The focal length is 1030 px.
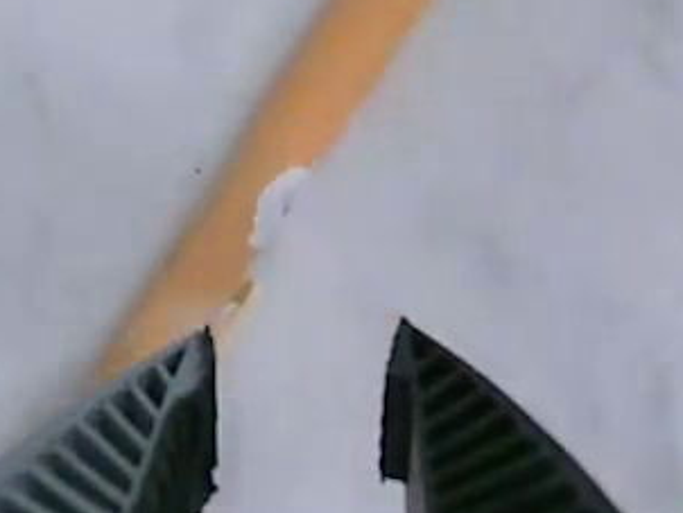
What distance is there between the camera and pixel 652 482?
0.553ft

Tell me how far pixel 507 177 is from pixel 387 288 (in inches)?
0.95

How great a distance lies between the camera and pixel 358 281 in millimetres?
156

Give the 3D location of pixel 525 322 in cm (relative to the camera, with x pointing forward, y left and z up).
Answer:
(15.8, -2.7, -1.0)

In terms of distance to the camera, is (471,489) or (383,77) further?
(383,77)

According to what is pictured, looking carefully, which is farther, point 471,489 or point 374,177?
point 374,177

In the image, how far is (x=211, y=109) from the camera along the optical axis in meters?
0.152

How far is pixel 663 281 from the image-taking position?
0.159 meters

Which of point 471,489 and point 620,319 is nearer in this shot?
point 471,489

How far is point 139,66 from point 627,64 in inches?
2.76

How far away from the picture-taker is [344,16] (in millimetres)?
148

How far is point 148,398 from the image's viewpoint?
0.119 m

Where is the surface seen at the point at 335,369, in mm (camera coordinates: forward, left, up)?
(157, 1, -17)

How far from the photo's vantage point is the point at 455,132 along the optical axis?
0.151m

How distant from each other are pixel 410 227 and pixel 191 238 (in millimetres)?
33

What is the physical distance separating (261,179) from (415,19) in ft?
0.107

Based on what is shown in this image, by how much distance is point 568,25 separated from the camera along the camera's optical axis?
147 millimetres

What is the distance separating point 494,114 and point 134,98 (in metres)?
0.053

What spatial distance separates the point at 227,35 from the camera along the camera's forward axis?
14.9 centimetres

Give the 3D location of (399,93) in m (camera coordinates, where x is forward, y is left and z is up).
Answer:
(0.150, -0.008, 0.024)
